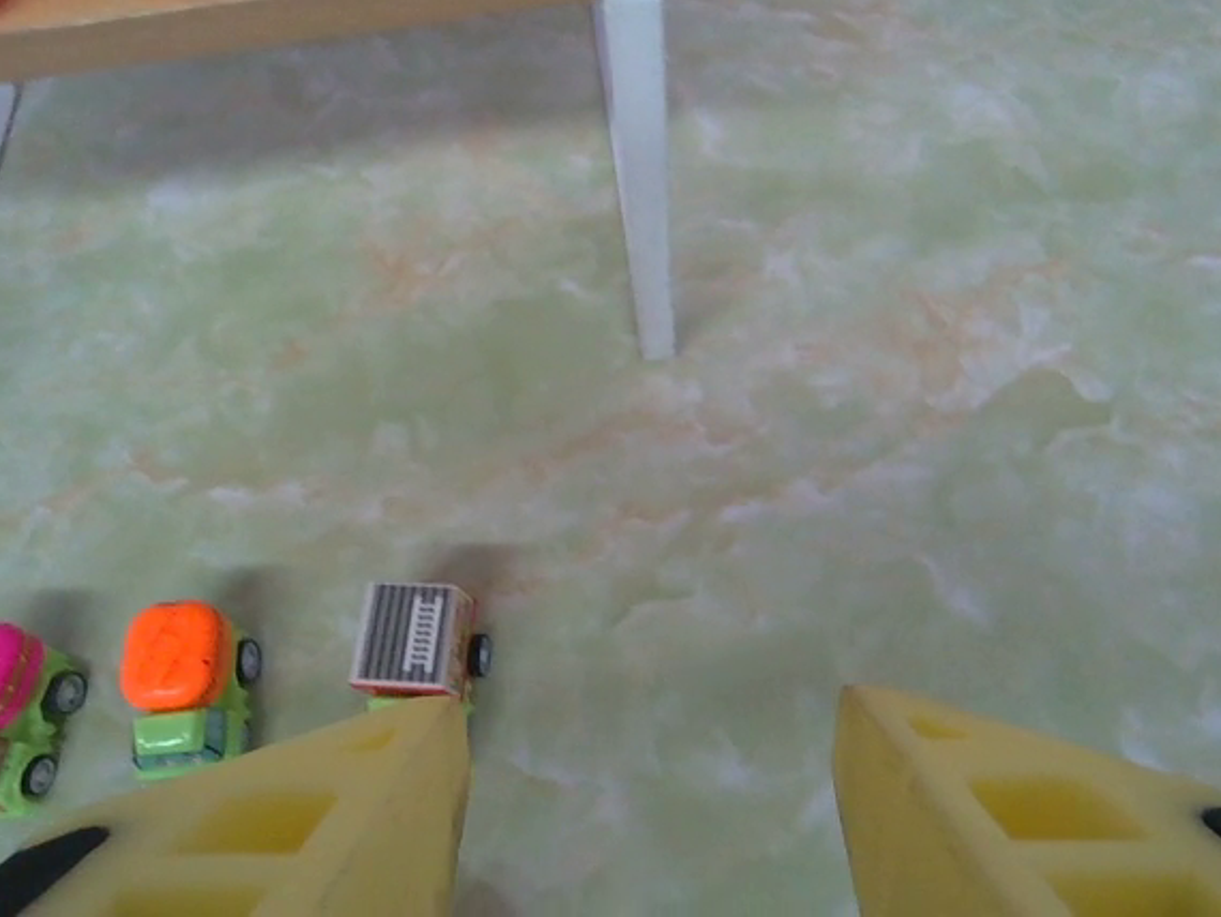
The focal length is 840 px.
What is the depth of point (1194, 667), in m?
0.247
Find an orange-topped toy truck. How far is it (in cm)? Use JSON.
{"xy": [189, 669], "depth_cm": 23.0}
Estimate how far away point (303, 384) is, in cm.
30.8
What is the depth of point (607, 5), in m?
0.168
